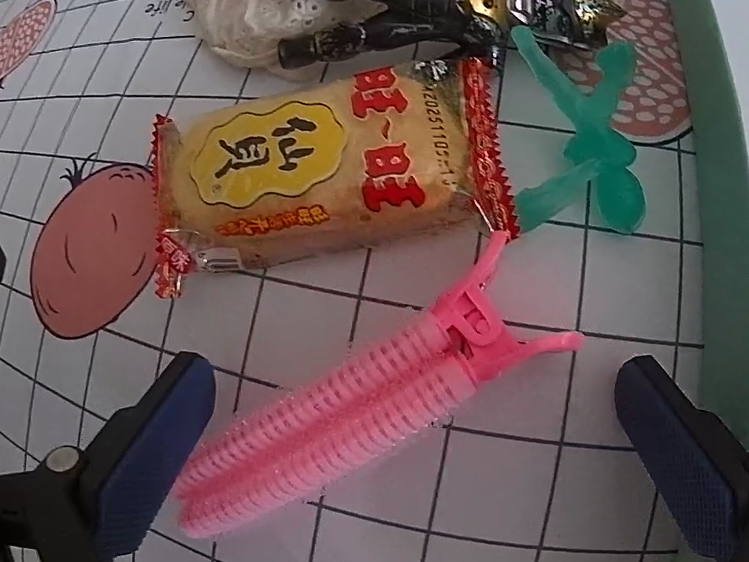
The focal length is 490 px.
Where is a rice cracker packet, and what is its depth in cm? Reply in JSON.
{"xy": [323, 176], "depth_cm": 11.4}
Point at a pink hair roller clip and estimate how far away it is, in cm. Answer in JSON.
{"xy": [351, 419], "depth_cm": 9.8}
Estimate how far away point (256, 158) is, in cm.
11.6
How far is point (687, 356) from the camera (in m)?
0.113
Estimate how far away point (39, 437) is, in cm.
12.3
